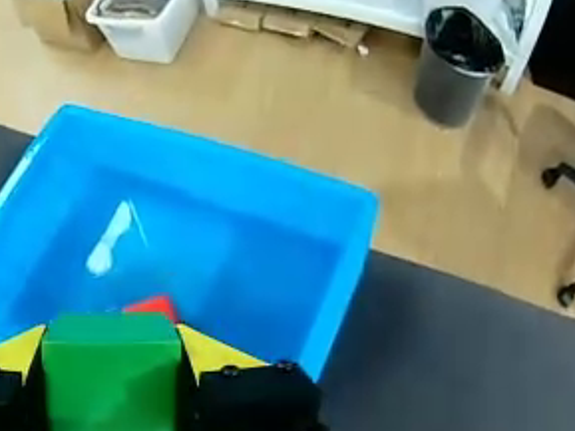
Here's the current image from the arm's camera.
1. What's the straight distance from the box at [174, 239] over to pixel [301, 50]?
1.17 meters.
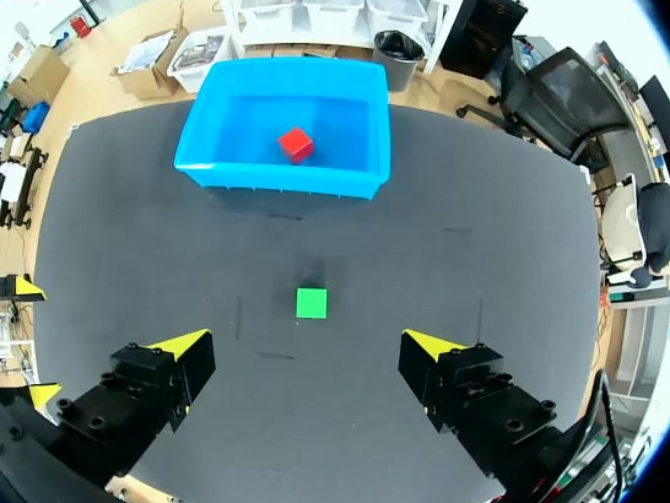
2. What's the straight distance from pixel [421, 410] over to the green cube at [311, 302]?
0.20 meters.
